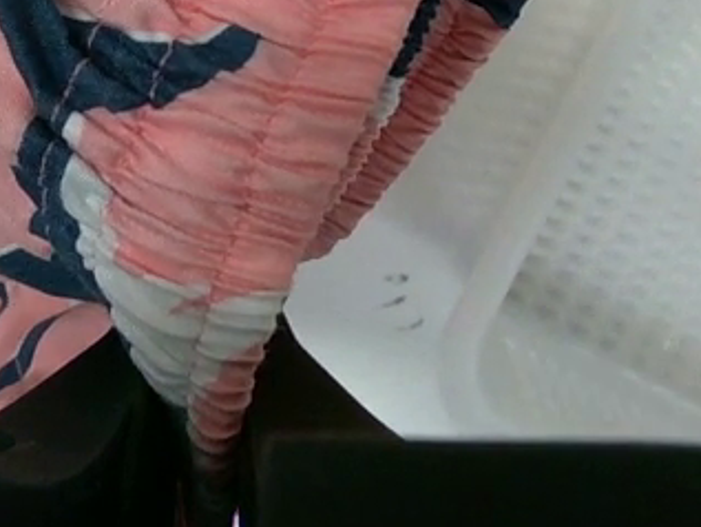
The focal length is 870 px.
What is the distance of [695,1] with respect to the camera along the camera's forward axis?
0.391 meters

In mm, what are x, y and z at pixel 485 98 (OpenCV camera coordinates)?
(60, -75, 394)

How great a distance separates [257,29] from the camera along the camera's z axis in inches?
3.45

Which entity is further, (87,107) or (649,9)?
(649,9)

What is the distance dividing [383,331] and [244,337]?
0.315m

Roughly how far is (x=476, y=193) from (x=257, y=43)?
0.321 metres

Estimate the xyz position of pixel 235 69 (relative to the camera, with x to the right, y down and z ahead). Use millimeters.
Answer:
(-12, -20, 89)

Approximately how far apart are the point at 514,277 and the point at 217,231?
33.0 centimetres

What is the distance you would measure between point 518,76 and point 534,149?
0.034 m

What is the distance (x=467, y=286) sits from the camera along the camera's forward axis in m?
0.408

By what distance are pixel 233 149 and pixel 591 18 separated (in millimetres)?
342

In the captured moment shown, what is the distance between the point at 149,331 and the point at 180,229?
12 millimetres

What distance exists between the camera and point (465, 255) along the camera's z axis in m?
0.406

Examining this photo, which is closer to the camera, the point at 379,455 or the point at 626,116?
the point at 379,455

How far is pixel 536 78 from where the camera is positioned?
396mm

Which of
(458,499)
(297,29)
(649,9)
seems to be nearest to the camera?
(458,499)

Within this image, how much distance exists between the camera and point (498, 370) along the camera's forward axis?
1.366ft

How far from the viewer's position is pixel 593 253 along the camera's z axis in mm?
409

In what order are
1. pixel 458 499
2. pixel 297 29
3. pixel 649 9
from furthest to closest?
pixel 649 9 > pixel 297 29 > pixel 458 499

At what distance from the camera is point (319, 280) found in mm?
399

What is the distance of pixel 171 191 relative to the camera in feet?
0.295

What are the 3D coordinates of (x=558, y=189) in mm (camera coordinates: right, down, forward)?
(93, -34, 405)

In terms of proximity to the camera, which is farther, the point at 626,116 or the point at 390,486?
the point at 626,116
